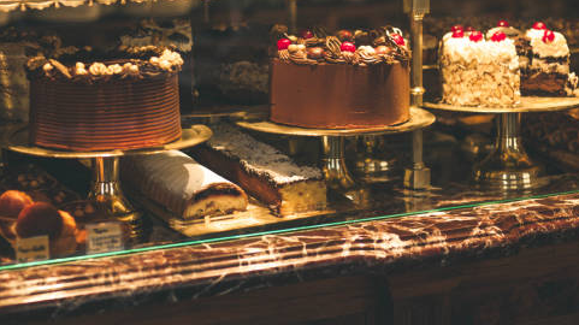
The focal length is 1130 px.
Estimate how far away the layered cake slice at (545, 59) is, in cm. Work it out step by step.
Edges: (542, 22), (542, 96)
Real span ≈ 27.1 cm
Span in the image = 96 − 22 = 74 px
Depth = focal length × real span ÷ span in the image = 1130 × 27.1 ÷ 74 = 413.8 cm
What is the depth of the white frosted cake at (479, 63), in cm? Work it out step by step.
Edges: (439, 66), (520, 66)
Real span ≈ 28.5 cm
Span in the image = 520 − 439 = 81 px
Depth = focal length × real span ÷ span in the image = 1130 × 28.5 ÷ 81 = 397.6 cm
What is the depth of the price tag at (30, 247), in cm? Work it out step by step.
Edges: (14, 249), (49, 249)
Real span ≈ 10.0 cm
Span in the image = 49 − 14 = 35 px
Depth = focal length × real span ÷ span in the image = 1130 × 10.0 ÷ 35 = 322.9 cm
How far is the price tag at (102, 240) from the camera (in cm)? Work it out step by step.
Edges: (85, 238), (123, 238)
Real span ≈ 10.9 cm
Span in the image = 123 − 85 = 38 px
Depth = focal length × real span ÷ span in the image = 1130 × 10.9 ÷ 38 = 324.1 cm
